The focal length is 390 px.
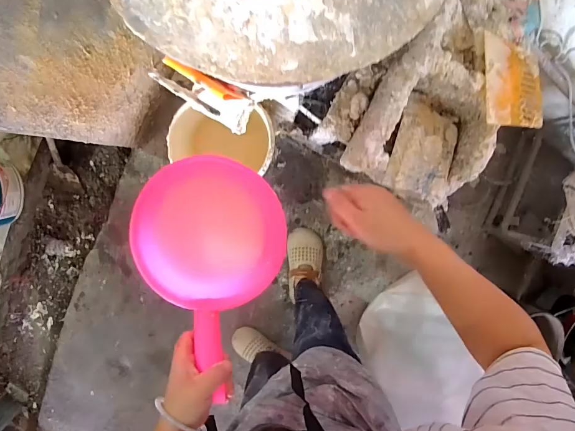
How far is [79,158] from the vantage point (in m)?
1.208

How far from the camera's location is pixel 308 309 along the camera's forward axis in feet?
3.235

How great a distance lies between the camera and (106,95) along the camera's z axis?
2.661ft

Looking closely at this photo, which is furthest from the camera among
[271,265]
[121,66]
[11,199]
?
[11,199]

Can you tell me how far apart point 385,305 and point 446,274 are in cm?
81.9

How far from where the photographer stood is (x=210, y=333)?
0.436m

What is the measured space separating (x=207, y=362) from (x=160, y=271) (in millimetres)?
126

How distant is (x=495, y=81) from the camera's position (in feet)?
1.655

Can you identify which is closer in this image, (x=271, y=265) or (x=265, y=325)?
(x=271, y=265)

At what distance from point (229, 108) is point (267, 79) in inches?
15.52

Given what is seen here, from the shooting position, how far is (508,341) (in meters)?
0.348

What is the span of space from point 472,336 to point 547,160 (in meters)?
0.956

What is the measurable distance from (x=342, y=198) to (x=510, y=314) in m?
0.230

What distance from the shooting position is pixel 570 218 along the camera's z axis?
32.92 inches

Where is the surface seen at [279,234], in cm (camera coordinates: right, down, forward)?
(-1.0, 2.2, 46.4)

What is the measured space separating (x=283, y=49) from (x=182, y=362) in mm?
372

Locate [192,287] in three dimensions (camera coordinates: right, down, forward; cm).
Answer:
(-11.8, 9.2, 46.6)

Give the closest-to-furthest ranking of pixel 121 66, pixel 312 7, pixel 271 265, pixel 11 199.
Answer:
pixel 312 7
pixel 271 265
pixel 121 66
pixel 11 199

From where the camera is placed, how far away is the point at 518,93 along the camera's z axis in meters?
0.508

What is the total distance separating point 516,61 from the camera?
0.512 metres

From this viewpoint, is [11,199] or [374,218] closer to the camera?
[374,218]

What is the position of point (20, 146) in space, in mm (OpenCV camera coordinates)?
(-914, -197, 1064)

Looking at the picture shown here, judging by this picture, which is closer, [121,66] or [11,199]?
[121,66]
